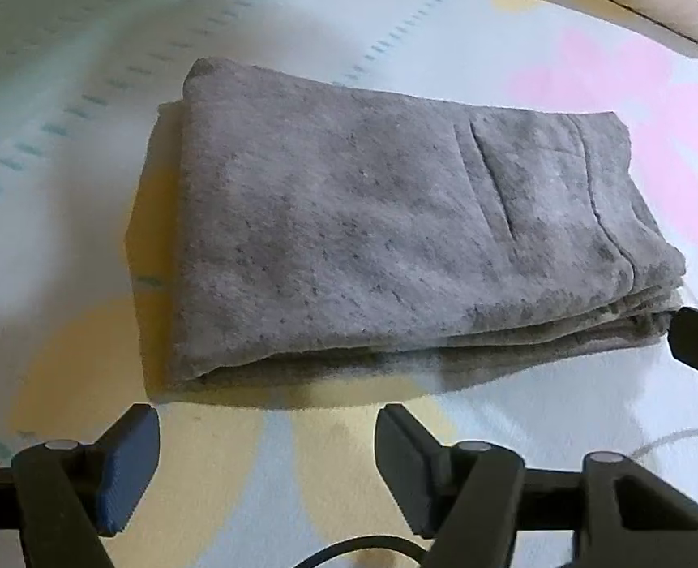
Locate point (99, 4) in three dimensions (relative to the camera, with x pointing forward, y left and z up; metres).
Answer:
(0.481, 0.225, 0.264)

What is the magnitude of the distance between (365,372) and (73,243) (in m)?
0.157

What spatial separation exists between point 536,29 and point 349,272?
0.400 meters

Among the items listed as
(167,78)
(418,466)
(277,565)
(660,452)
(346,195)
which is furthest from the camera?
(167,78)

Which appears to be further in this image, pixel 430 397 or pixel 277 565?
pixel 430 397

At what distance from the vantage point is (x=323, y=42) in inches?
17.85

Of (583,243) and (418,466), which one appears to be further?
(583,243)

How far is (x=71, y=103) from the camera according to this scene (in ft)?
1.186

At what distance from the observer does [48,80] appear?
380 mm

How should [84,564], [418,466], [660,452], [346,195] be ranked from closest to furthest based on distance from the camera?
[84,564] → [418,466] → [660,452] → [346,195]

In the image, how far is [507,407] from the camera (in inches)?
9.82

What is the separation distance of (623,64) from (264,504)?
518mm

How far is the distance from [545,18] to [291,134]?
0.377 meters

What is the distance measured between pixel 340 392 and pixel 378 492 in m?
0.046

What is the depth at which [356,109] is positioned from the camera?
370 mm

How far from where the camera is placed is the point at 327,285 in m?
0.271

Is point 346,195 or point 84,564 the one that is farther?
point 346,195

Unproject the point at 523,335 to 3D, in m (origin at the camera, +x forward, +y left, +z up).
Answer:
(0.274, -0.083, -0.024)

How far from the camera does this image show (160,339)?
0.249m

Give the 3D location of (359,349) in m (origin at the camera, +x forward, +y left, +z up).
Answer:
(0.257, -0.005, -0.028)

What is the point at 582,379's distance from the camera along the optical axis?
0.264 meters

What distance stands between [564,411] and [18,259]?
0.270m

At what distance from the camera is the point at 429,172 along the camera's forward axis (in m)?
0.335
